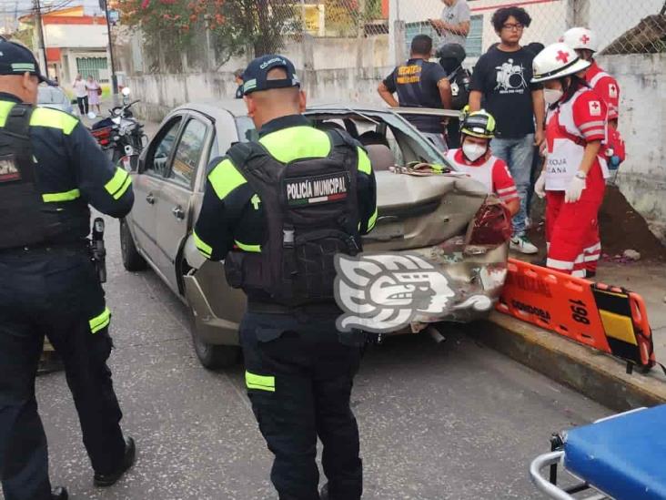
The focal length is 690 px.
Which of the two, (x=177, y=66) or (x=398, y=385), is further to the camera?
(x=177, y=66)

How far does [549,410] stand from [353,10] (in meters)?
8.06

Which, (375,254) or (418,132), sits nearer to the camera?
(375,254)

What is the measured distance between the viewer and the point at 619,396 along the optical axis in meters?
3.62

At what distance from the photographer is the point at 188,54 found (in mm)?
18891

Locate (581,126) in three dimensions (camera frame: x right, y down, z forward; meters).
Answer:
(1.59, -0.79, 4.44)

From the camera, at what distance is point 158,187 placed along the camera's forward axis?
4.90m

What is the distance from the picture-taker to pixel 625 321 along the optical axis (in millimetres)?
3592

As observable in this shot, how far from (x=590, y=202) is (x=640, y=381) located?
143cm

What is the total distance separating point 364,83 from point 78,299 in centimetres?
785

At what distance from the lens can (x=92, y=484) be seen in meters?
3.15

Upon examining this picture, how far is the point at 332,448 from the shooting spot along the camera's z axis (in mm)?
2600

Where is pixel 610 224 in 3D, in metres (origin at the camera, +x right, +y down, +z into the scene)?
(2.46, -0.23, 6.16)

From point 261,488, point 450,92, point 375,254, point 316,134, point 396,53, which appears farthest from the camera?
point 396,53

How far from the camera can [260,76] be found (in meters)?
2.32

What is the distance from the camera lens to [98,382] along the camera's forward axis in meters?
2.99

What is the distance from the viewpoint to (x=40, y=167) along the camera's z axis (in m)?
2.65

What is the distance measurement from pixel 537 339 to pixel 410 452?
4.22 ft

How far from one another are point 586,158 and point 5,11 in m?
44.7

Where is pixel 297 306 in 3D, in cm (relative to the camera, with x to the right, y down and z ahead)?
(-12, 19, 236)

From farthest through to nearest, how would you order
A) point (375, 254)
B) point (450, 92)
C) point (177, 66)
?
point (177, 66) > point (450, 92) > point (375, 254)

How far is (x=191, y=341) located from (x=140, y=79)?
841 inches

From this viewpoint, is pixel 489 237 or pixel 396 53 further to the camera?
pixel 396 53
